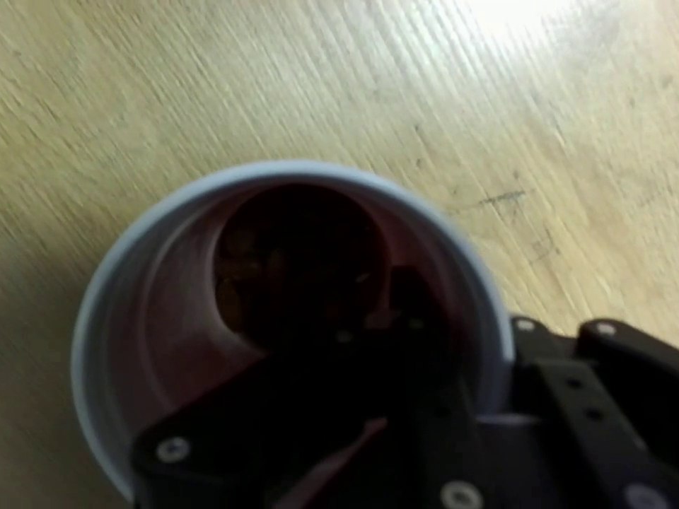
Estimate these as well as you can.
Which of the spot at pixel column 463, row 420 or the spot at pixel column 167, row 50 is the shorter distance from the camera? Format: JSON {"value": "spot at pixel column 463, row 420"}
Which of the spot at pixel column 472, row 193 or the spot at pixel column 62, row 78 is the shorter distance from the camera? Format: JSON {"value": "spot at pixel column 62, row 78"}
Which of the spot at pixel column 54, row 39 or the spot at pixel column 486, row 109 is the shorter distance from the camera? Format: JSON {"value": "spot at pixel column 54, row 39"}
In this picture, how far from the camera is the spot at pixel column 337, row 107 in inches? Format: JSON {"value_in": 8.6}
